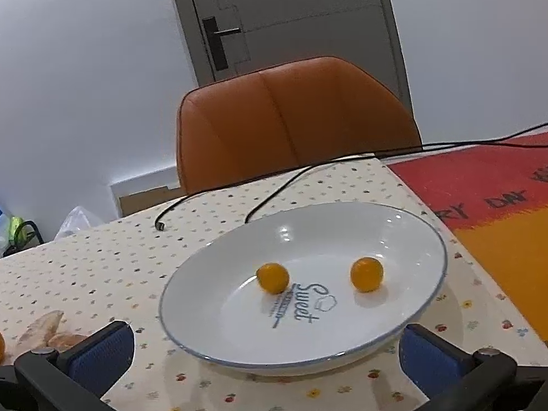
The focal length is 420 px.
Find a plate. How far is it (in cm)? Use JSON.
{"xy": [216, 312], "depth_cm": 31.9}
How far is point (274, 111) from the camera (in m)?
0.778
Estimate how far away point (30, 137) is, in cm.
171.1
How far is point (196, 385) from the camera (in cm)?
26.1
